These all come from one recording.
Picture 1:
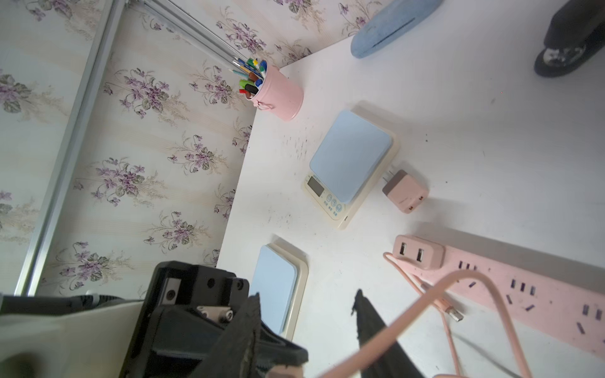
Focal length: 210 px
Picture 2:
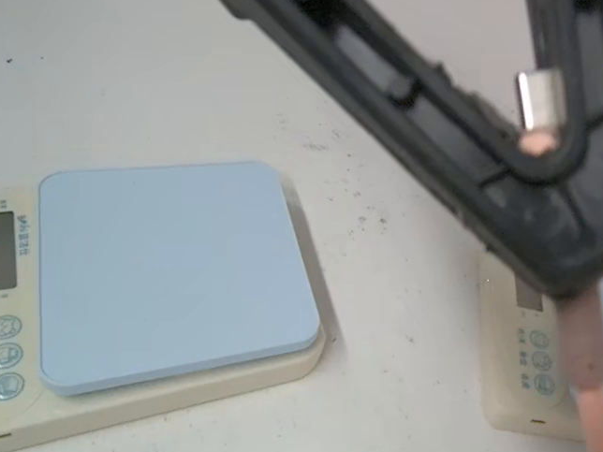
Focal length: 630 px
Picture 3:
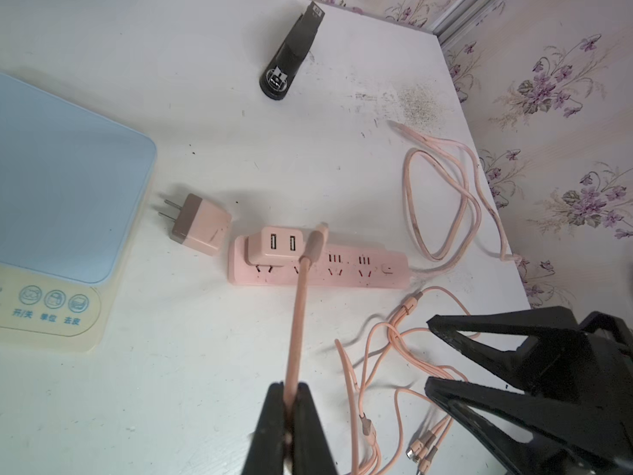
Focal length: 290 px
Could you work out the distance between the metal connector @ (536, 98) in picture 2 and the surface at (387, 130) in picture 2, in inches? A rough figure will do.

1 inch

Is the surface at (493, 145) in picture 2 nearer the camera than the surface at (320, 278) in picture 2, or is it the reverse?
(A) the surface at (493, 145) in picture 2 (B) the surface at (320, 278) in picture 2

A

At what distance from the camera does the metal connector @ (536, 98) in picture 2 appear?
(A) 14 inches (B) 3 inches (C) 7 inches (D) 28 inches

B

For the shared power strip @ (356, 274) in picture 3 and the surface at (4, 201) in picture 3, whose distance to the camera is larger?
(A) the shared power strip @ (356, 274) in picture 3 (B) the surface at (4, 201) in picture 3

A

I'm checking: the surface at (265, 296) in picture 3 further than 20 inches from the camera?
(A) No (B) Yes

A

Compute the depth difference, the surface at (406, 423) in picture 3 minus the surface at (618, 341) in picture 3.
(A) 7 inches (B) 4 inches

A

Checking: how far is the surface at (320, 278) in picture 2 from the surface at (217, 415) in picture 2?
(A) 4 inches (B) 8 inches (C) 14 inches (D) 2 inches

A

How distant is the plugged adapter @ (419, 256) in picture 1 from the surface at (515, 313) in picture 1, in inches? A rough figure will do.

4 inches

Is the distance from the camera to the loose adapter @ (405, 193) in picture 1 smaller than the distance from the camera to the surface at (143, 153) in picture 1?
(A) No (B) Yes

B

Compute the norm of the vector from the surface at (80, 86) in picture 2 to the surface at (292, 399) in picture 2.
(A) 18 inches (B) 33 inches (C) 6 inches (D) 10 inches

D

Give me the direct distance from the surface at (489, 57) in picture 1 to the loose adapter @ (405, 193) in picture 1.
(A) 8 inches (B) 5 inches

A

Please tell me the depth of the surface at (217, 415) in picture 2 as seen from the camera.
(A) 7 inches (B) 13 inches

B

